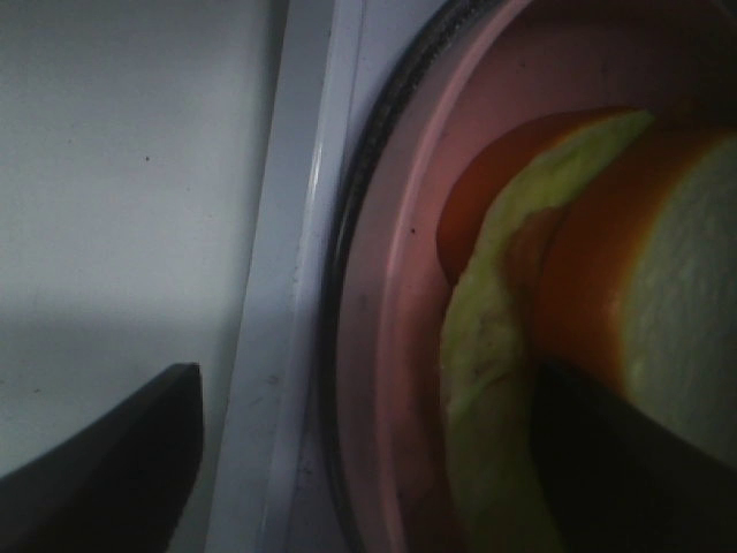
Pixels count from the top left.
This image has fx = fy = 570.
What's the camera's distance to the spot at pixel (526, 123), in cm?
Roughly 16.0 cm.
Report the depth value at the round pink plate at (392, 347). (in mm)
Roughly 110 mm.
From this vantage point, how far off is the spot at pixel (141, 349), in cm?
Roughly 16.8 cm.
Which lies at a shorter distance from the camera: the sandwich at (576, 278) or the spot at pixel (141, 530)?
The spot at pixel (141, 530).
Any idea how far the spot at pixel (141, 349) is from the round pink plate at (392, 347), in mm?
Roughly 92 mm.
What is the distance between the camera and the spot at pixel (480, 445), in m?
Roughly 0.141 m.
